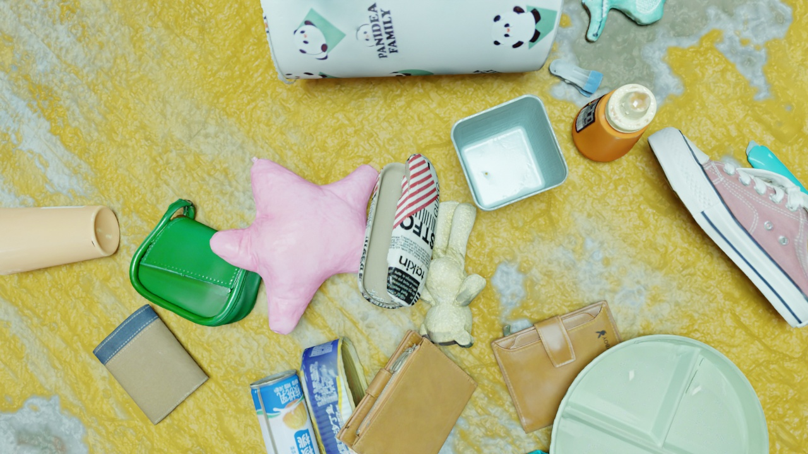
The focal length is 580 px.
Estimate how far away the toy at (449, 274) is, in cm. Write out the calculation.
Edges: (471, 204), (442, 345)
True size ~ 15.4 cm
Size in the image = sqrt((471 - 442)**2 + (345 - 204)**2) = 144 px
Depth = focal length * true size / size in the image = 580 * 15.4 / 144 = 62.0 cm
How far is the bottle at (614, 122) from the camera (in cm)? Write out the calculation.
Edges: (573, 142), (656, 101)
True size ~ 8.8 cm
Size in the image = sqrt((656 - 573)**2 + (142 - 101)**2) = 93 px
Depth = focal length * true size / size in the image = 580 * 8.8 / 93 = 54.9 cm
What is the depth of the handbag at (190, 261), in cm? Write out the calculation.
Edges: (156, 224), (243, 318)
True size ~ 14.3 cm
Size in the image = sqrt((243 - 156)**2 + (318 - 224)**2) = 128 px
Depth = focal length * true size / size in the image = 580 * 14.3 / 128 = 64.8 cm
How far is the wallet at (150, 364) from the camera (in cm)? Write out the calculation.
Edges: (117, 326), (181, 402)
True size ~ 11.4 cm
Size in the image = sqrt((181 - 117)**2 + (402 - 326)**2) = 99 px
Depth = focal length * true size / size in the image = 580 * 11.4 / 99 = 66.8 cm
